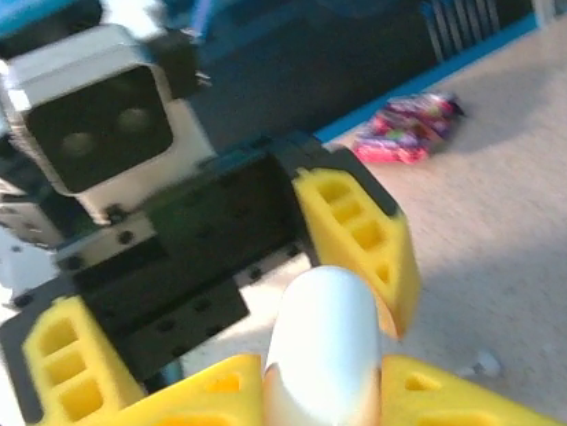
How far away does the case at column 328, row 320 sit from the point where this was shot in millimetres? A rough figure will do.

97 millimetres

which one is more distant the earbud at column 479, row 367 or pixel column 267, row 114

pixel column 267, row 114

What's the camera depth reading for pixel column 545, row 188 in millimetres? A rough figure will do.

522 millimetres

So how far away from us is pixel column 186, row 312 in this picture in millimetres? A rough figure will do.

220 millimetres

